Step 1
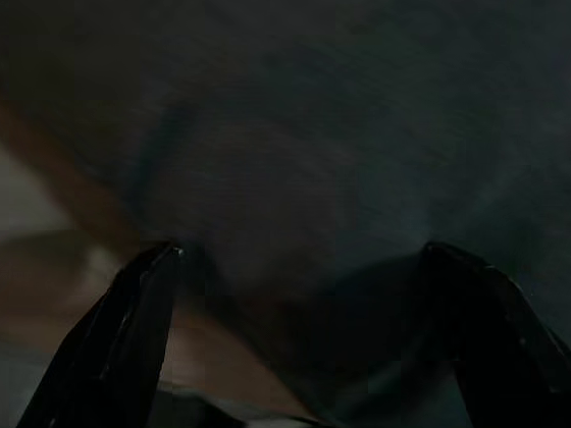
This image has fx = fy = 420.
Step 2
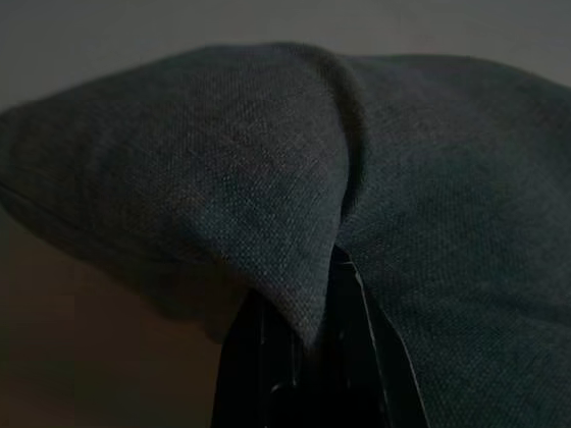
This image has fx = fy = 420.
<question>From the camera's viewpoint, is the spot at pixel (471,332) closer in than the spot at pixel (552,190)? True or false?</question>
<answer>true</answer>
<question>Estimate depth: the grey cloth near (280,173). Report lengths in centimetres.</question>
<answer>8.6</answer>
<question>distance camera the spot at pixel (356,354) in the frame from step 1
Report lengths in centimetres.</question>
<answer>10.9</answer>
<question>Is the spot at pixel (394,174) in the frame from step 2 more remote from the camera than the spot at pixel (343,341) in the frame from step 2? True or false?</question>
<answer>true</answer>
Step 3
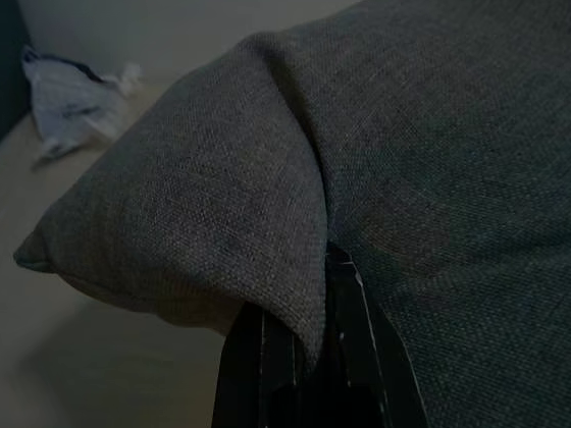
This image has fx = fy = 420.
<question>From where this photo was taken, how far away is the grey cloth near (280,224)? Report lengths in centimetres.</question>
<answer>7.9</answer>
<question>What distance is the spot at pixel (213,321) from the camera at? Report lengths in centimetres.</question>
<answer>8.8</answer>
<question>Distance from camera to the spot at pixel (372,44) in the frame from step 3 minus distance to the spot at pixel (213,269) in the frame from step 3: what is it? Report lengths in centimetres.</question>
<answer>4.5</answer>
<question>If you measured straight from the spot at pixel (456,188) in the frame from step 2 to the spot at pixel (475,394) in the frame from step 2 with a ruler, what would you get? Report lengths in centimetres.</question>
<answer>5.5</answer>
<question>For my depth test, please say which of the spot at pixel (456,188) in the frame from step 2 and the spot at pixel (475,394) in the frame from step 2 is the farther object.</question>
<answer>spot at pixel (456,188) in the frame from step 2</answer>
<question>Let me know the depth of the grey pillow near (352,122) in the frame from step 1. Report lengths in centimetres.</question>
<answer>9.8</answer>
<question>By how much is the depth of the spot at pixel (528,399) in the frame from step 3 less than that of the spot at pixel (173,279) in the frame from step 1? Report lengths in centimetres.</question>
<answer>2.7</answer>
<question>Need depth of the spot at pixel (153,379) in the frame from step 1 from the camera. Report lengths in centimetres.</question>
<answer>9.3</answer>
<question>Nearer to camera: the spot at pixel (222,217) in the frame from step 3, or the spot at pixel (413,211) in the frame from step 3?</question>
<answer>spot at pixel (222,217) in the frame from step 3</answer>
